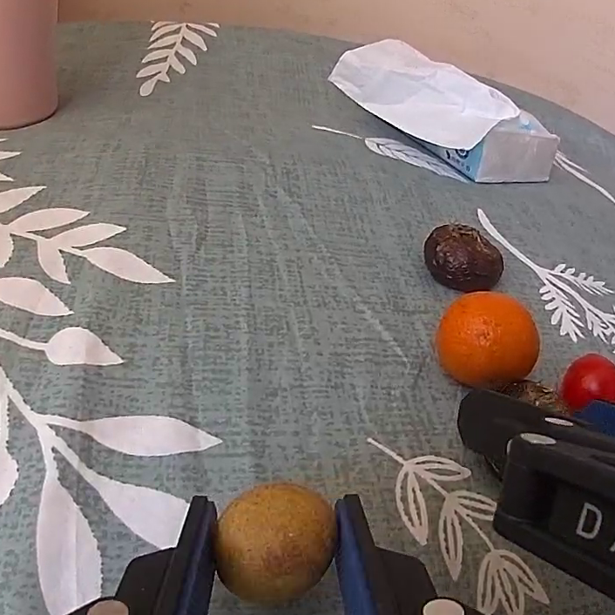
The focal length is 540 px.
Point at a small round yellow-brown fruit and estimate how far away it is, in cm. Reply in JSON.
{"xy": [274, 554], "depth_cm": 10.7}
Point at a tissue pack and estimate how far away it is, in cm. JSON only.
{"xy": [456, 114], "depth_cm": 30.5}
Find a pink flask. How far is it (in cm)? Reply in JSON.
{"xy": [13, 14], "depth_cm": 25.1}
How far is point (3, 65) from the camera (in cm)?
27.4
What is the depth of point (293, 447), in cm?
16.6
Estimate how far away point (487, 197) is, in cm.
31.0
